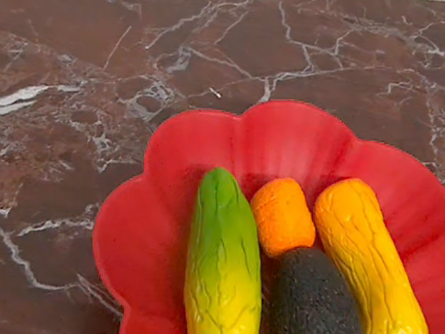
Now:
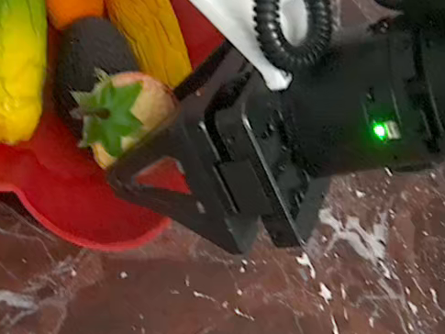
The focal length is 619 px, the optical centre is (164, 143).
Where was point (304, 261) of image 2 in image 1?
out of view
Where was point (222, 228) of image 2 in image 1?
out of view
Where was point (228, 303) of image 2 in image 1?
out of view
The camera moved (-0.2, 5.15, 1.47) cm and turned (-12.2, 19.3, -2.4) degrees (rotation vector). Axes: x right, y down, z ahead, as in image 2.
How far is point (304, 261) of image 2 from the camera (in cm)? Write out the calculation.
In image 1: out of view, so can't triangulate
Depth ~ 43.0 cm
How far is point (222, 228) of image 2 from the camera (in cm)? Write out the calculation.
In image 1: out of view, so can't triangulate
Depth ~ 26.6 cm
